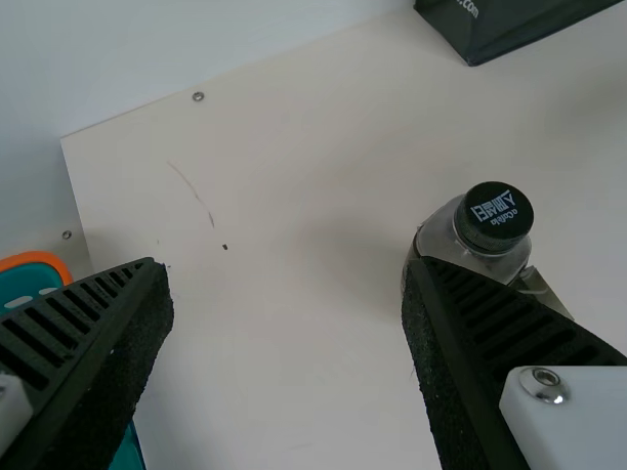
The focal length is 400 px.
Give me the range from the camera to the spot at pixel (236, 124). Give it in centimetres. ~46.5 centimetres
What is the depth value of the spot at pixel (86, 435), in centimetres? ~7.3 centimetres
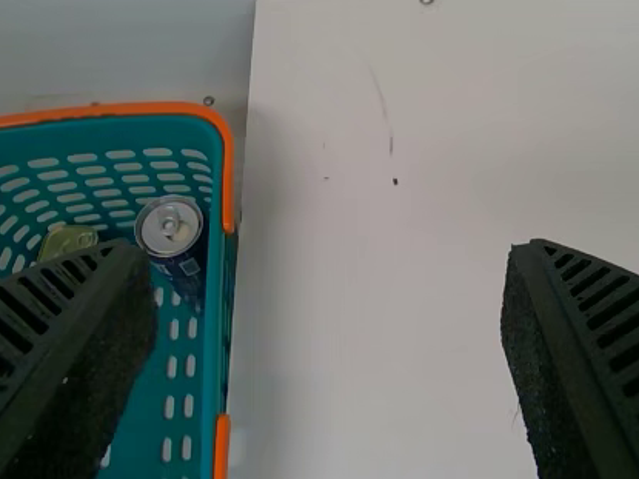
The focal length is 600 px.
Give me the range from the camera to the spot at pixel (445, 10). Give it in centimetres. ~56.1 centimetres
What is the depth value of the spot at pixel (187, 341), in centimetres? ~60.4 centimetres
